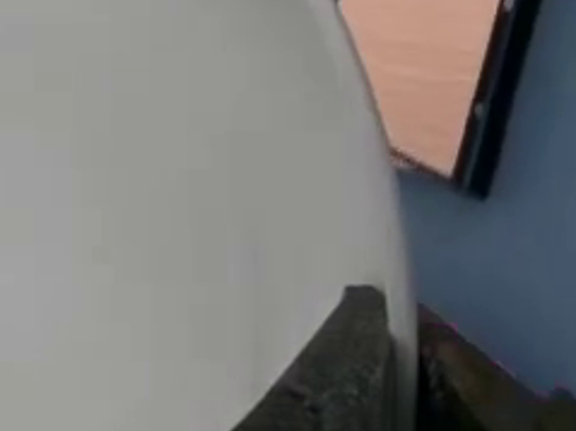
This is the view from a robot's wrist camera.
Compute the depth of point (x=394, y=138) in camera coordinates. 37.4 centimetres
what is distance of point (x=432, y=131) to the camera 36.2 centimetres
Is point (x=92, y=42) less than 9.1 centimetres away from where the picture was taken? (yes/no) no
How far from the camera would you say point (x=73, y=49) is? 14.9 centimetres
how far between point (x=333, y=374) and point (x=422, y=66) 31.1 centimetres
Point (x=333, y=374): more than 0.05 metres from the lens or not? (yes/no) yes
